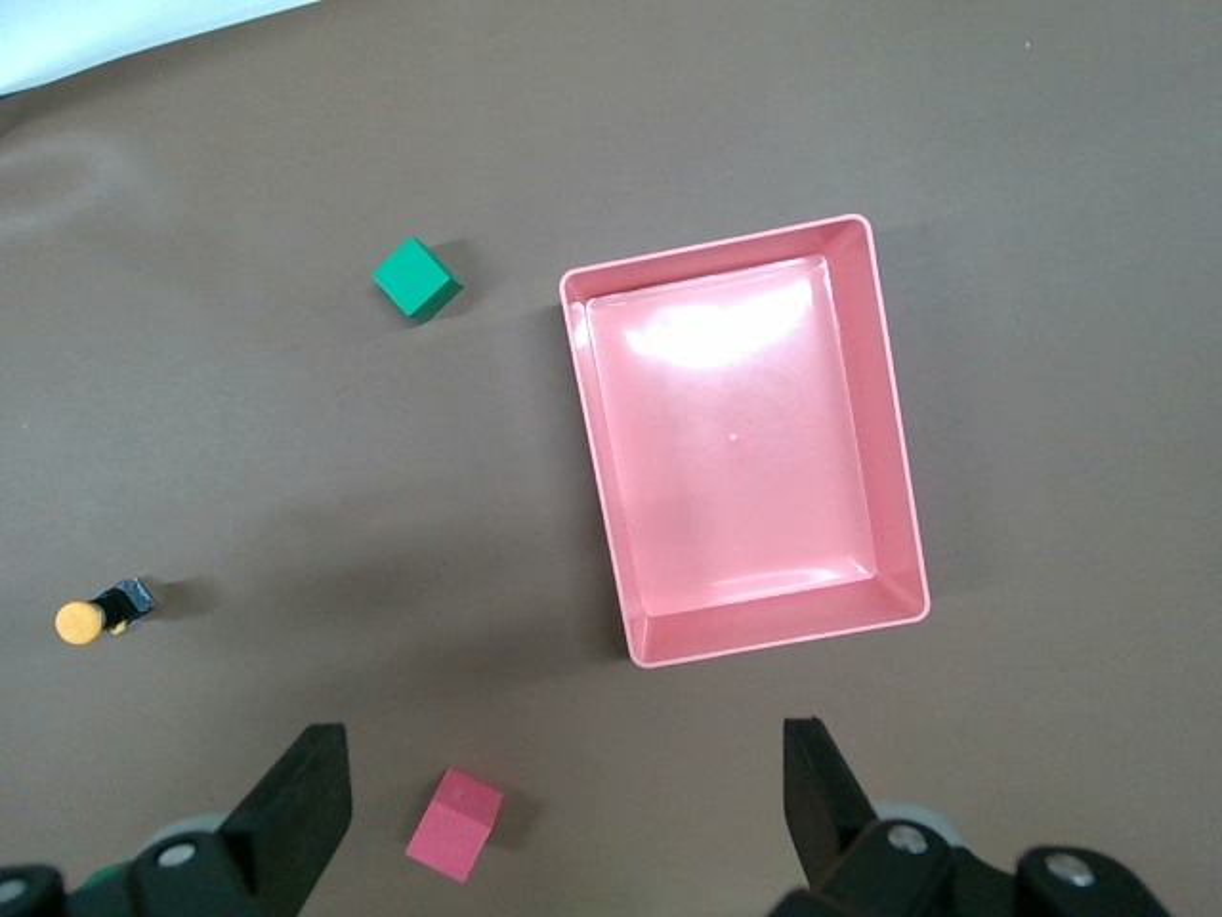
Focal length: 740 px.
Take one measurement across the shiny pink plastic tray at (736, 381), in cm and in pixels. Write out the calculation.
Real size ~ 32.6 cm
Edge pixels: (712, 243), (783, 642)
Size in pixels = sqrt((783 - 712)**2 + (642 - 243)**2) = 405 px
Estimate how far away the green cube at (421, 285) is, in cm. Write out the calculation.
Real size ~ 5.7 cm
Edge pixels: (392, 254), (440, 306)
Size in pixels = sqrt((440 - 392)**2 + (306 - 254)**2) = 71 px
Depth = focal length * real size / size in pixels = 740 * 5.7 / 71 = 59.4 cm
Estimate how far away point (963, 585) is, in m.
0.676
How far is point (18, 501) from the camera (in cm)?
70.5
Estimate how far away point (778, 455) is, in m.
0.670
